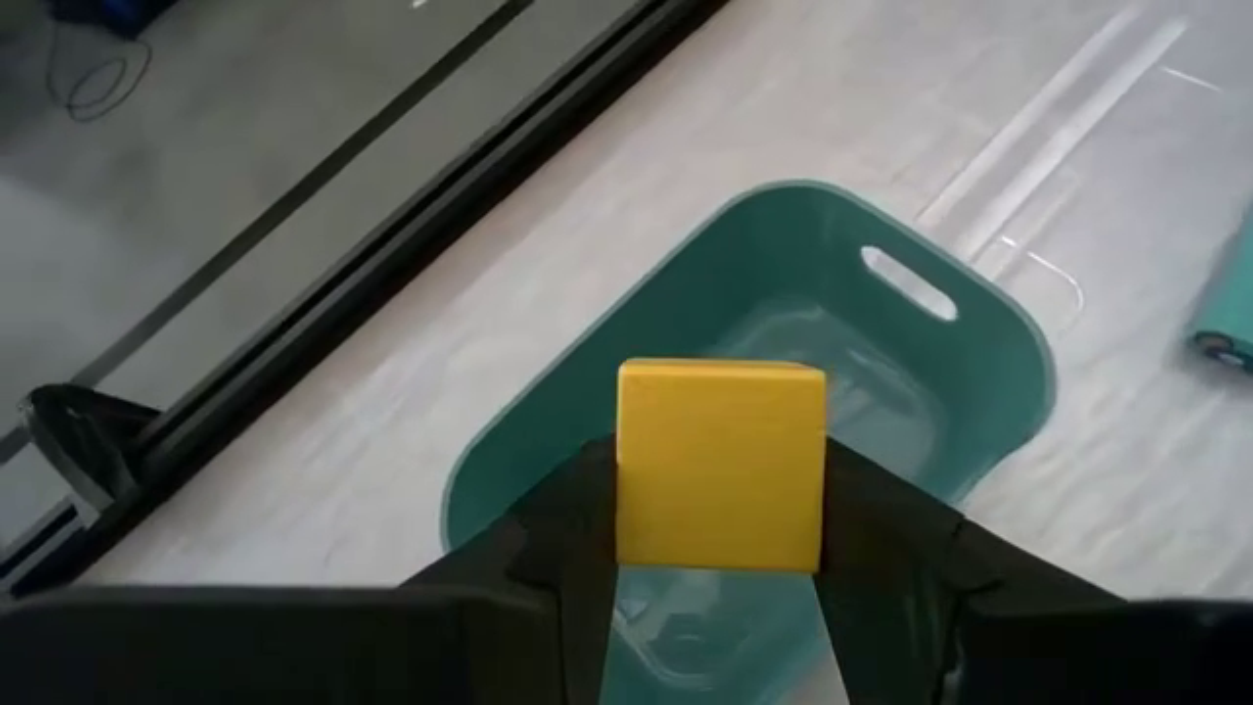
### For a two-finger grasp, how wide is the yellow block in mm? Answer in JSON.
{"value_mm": 29}

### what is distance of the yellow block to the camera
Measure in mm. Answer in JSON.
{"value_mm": 89}

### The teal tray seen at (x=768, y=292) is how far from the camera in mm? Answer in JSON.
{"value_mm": 232}

